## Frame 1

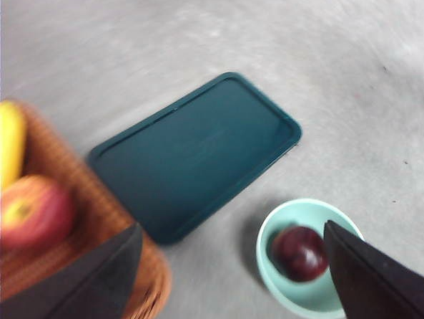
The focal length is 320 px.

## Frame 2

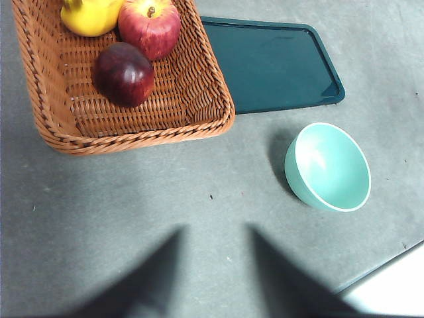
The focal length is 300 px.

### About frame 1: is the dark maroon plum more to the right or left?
right

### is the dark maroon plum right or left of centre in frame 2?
left

